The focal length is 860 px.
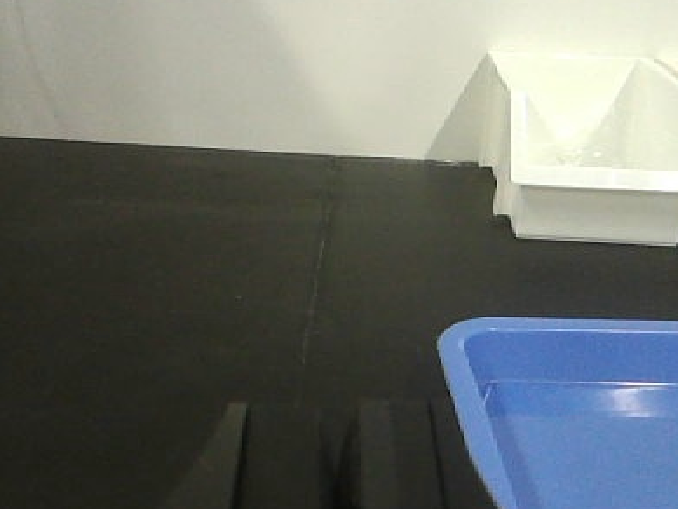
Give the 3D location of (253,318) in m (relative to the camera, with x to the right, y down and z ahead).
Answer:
(-0.055, 0.040, 0.546)

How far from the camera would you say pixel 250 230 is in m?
0.68

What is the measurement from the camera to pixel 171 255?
0.63 metres

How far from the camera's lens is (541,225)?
683 millimetres

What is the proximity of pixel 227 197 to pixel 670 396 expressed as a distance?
41.0 centimetres

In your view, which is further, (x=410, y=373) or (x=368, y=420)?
(x=410, y=373)

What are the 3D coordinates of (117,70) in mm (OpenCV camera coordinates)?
(-218, -181, 850)

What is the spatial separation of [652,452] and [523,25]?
500 mm

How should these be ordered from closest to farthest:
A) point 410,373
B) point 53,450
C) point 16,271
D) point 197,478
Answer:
point 197,478 → point 53,450 → point 410,373 → point 16,271

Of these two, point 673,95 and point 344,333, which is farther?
point 673,95

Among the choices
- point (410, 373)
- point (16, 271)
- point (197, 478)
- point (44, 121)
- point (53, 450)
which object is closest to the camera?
point (197, 478)

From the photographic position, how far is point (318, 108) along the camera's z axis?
2.820ft

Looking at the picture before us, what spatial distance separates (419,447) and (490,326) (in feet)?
1.26

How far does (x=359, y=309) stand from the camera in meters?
0.56

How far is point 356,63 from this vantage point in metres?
0.84

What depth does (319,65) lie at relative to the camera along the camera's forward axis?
2.758 feet

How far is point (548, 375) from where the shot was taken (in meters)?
0.48

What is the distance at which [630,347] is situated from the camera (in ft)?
1.57

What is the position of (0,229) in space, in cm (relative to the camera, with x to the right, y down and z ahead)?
(-25.9, -1.9, 66.3)

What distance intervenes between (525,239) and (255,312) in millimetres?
244

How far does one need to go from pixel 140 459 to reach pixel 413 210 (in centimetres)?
38.6

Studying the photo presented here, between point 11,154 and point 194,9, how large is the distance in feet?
0.73
